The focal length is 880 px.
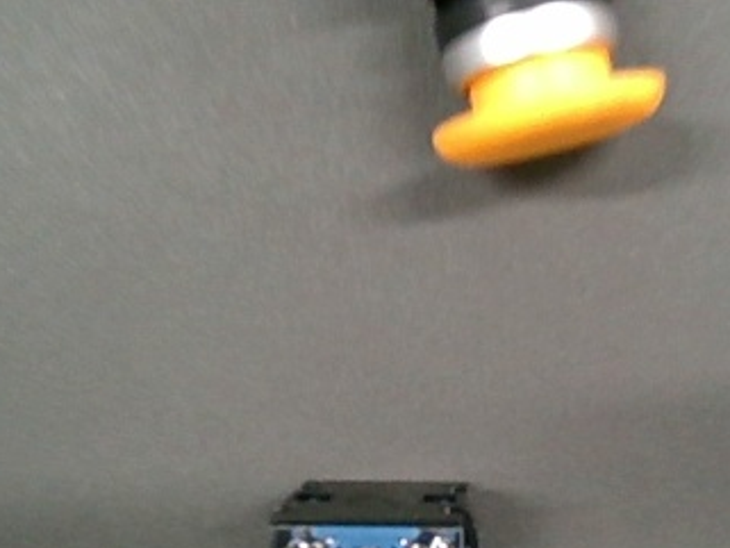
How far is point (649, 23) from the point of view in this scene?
160 millimetres

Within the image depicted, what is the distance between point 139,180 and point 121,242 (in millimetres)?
12

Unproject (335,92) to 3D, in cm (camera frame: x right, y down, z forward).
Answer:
(-0.5, -3.4, 16.9)

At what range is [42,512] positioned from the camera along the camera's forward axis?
181 millimetres

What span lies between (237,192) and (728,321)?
9.6 cm

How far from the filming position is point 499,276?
6.53 inches

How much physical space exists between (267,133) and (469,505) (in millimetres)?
81

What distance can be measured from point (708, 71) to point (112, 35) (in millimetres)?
112

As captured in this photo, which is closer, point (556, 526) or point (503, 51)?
point (503, 51)

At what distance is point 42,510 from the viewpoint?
0.593ft

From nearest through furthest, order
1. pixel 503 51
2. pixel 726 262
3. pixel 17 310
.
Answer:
pixel 503 51, pixel 726 262, pixel 17 310

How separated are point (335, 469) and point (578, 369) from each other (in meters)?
0.051

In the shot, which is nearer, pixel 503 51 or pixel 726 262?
pixel 503 51

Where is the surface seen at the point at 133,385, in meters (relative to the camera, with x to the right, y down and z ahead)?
(-0.045, 0.022, 0.177)

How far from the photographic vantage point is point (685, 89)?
16.0cm

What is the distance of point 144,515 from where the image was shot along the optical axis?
178 mm

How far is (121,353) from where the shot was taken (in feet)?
0.581

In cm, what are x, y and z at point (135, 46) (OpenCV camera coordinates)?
(-4.3, -4.2, 17.4)

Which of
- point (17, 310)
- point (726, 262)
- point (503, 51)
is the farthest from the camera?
point (17, 310)

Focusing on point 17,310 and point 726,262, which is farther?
point 17,310

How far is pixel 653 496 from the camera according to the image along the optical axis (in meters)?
0.163

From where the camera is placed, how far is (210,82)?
0.565 ft

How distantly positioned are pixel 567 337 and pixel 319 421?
0.166 ft
